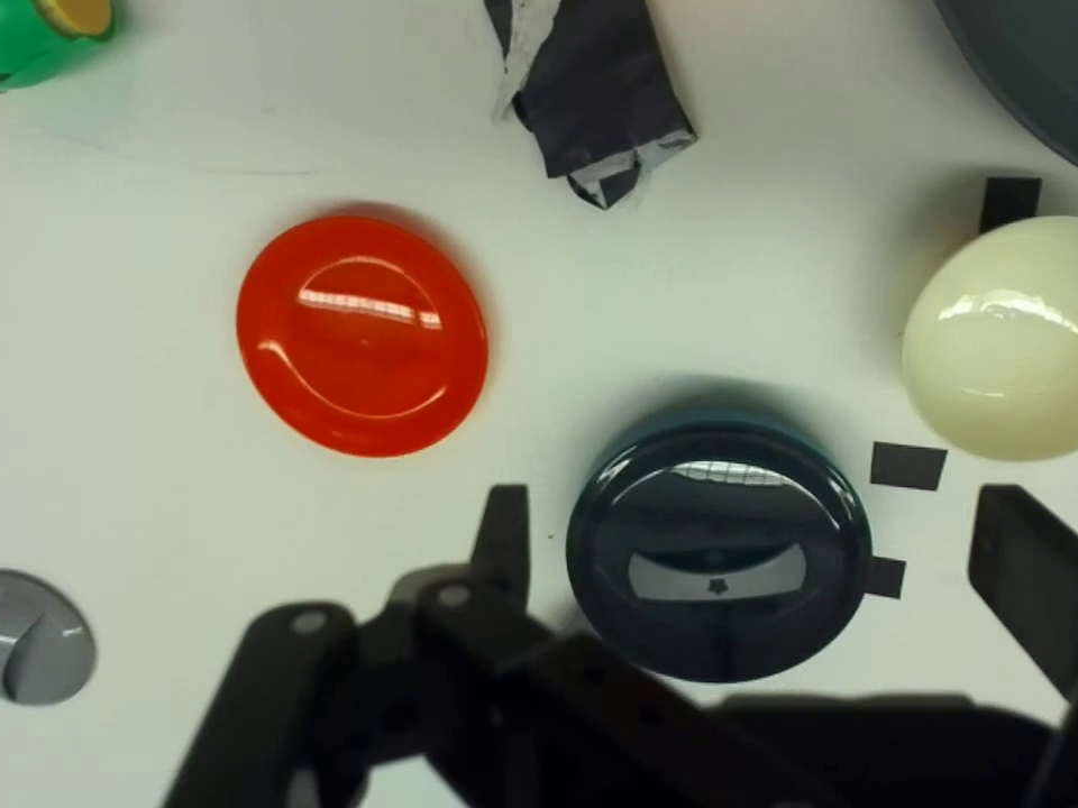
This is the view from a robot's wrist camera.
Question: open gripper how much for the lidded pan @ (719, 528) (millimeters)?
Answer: 114 millimeters

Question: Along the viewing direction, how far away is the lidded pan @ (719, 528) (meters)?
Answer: 0.306 meters

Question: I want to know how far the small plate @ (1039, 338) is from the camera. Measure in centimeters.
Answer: 29.8 centimeters

